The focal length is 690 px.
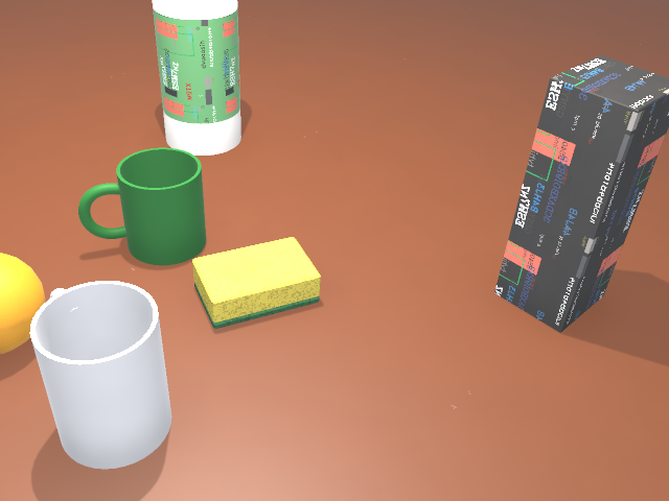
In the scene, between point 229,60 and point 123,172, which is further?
point 229,60

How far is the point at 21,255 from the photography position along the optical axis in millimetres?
622

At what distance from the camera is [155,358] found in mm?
427

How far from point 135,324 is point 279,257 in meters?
0.159

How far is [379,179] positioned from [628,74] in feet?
1.022

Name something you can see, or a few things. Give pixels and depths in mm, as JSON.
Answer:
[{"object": "sponge", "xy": [255, 282], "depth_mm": 563}, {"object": "mug", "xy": [111, 390], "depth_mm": 409}, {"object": "box", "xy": [582, 187], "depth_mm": 509}]

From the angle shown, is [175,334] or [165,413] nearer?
[165,413]

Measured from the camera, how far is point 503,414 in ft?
1.659

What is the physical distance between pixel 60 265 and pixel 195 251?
0.392 ft

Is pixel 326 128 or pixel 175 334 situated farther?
pixel 326 128

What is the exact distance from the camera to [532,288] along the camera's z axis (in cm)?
58.2

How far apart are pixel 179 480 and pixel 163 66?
1.503 feet

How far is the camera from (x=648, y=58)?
3.659 ft

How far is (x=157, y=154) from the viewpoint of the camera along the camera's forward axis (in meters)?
0.630

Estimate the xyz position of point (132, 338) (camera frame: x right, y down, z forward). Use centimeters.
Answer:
(-14.0, 6.1, 47.6)

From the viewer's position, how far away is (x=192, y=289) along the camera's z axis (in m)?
0.597

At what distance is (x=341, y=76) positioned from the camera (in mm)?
986

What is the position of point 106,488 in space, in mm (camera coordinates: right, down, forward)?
(-146, 152, 438)
